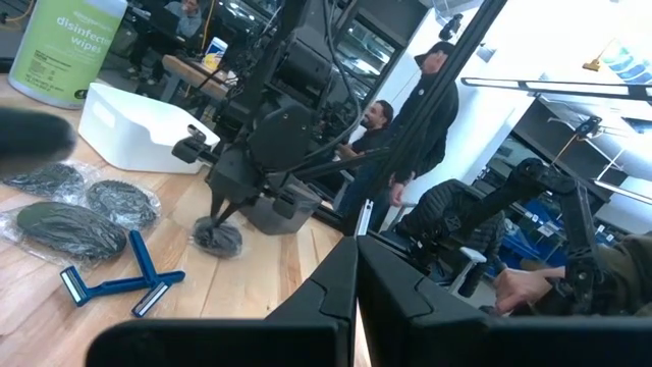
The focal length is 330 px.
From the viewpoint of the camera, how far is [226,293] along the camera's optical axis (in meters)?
0.401

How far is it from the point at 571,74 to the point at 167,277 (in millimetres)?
3348

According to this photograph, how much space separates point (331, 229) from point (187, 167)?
0.367m

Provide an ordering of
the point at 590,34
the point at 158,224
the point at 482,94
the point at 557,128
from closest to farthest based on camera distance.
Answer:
the point at 158,224, the point at 590,34, the point at 482,94, the point at 557,128

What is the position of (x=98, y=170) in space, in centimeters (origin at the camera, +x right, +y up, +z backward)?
(-33.3, 2.3, -47.3)

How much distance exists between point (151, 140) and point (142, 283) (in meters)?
0.264

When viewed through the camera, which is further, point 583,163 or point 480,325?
point 583,163

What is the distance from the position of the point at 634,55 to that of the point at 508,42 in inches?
51.88

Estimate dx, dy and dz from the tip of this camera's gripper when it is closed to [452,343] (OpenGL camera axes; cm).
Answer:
(0.6, -0.1, 6.7)

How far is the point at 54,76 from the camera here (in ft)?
1.795

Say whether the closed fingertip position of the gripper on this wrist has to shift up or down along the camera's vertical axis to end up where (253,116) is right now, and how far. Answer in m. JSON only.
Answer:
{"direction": "up", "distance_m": 0.097}

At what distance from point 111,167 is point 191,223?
15.6 centimetres

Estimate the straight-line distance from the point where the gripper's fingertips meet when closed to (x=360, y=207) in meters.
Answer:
0.730

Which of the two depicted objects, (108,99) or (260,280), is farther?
(108,99)

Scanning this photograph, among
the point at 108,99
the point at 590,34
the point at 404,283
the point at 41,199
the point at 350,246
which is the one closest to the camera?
the point at 404,283

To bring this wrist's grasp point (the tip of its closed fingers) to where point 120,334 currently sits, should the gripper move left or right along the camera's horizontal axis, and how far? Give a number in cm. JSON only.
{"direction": "left", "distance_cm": 3.2}

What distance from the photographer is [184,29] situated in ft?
11.691

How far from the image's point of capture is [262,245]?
55.8 cm

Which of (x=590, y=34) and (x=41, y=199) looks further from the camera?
(x=590, y=34)

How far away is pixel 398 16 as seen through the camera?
3887mm

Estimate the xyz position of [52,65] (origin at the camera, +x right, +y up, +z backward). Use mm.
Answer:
(-456, 200, -539)

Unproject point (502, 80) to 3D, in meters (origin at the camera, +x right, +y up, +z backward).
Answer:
(1.791, 1.095, -3.362)

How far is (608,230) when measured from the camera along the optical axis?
4249 millimetres

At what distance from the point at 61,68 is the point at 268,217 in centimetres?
42.6

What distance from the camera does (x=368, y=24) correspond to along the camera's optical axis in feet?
12.962

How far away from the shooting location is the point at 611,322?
35 millimetres

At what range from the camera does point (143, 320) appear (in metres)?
0.036
